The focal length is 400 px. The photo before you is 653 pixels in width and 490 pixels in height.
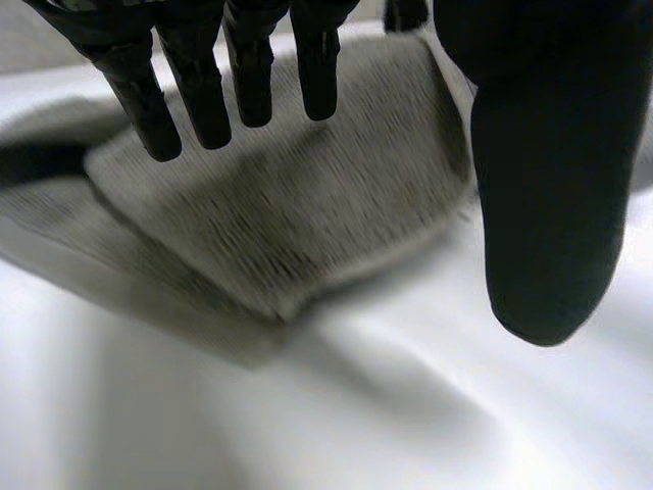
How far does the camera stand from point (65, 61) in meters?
0.623

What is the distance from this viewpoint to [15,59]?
0.585 m

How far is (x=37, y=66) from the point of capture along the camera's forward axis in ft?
1.976

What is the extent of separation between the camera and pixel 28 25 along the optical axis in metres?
0.578

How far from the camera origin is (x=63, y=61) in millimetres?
622
